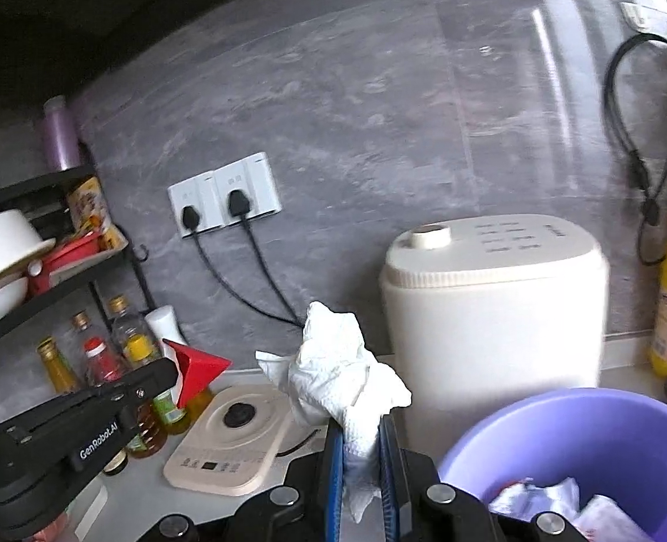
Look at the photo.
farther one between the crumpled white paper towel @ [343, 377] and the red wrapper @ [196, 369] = red wrapper
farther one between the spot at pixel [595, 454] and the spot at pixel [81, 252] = spot at pixel [81, 252]
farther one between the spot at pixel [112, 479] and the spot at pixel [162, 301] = spot at pixel [162, 301]
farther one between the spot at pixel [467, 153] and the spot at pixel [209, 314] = spot at pixel [209, 314]
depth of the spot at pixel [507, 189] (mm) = 415
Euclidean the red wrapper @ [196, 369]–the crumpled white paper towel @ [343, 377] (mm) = 123
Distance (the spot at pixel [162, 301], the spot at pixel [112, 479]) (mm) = 331
